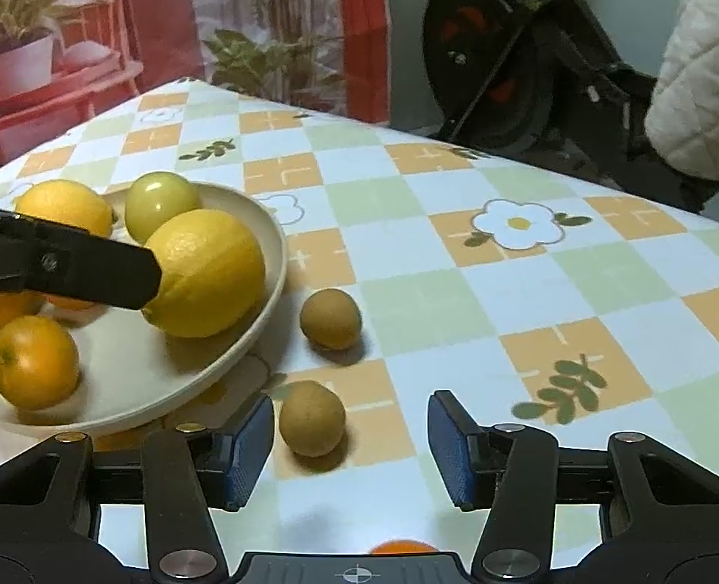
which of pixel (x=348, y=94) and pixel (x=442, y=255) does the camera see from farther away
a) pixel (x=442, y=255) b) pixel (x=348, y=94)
b)
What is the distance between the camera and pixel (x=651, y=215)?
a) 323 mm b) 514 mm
a)
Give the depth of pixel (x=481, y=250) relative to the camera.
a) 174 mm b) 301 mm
b)
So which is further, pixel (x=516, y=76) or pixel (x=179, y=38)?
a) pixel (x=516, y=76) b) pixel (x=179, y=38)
a)
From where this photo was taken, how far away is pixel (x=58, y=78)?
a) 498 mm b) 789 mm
b)
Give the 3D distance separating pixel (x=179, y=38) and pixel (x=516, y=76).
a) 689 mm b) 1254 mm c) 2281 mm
a)
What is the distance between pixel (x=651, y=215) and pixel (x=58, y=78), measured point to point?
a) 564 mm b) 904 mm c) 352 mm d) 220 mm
b)
